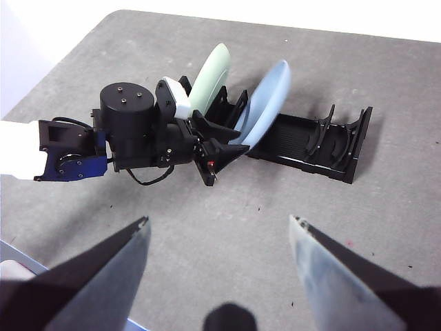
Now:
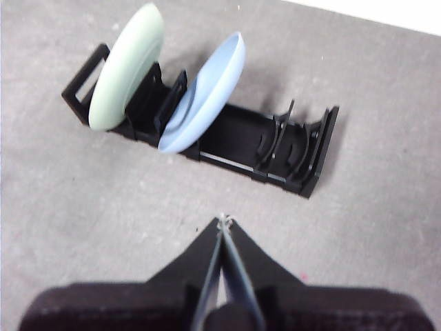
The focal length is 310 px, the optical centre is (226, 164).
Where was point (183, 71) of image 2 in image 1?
[244, 90]
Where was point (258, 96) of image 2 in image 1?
[305, 107]
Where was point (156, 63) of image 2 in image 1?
[224, 86]
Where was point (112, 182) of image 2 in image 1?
[192, 176]
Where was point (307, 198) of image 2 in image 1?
[350, 183]
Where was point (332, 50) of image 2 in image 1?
[368, 66]
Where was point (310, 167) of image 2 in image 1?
[349, 154]
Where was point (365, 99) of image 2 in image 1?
[399, 103]
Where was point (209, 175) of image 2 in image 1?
[267, 169]
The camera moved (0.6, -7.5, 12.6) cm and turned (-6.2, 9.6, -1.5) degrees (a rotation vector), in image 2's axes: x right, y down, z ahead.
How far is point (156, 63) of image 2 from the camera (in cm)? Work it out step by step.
Same point in image 1: (224, 86)
Lens distortion: small
With the camera's turn undone = (224, 86) rotated by (6.2, -9.6, 1.5) degrees = (173, 47)
Parallax in x = 173 - 156 = 17 px
Pixels from centre = 173 - 226 = -53 px
Depth = (focal length × move right - pixels from centre × move ahead) / parallax = (310 × 0.6 - (-53) × 12.6) / 17 = (186 - (-667.8)) / 17 = 853.8 / 17 = 50.2 cm
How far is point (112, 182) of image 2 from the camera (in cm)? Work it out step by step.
Same point in image 1: (192, 176)
Lens distortion: small
With the camera's turn undone = (192, 176) rotated by (6.2, -9.6, 1.5) degrees = (138, 141)
Parallax in y = 141 - 182 = -41 px
Pixels from centre = 141 - 164 = -23 px
Depth = (focal length × move down - pixels from centre × move ahead) / parallax = (310 × (-7.5) - (-23) × 12.6) / (-41) = (-2325 - (-289.8)) / (-41) = -2035.2 / (-41) = 49.6 cm
